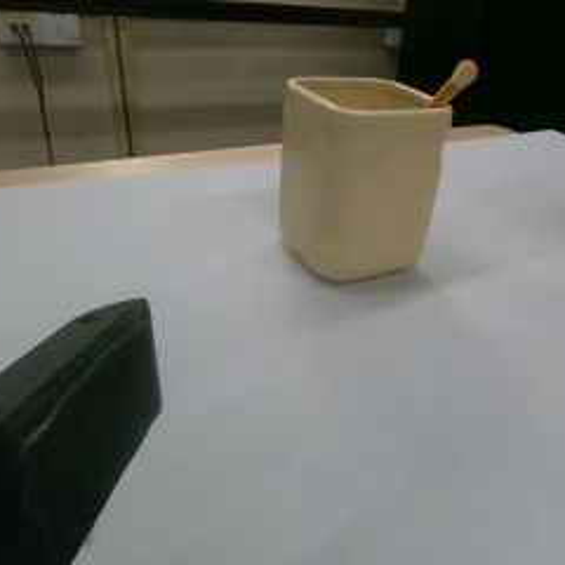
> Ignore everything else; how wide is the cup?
0.097 m.
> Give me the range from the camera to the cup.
0.268 m.
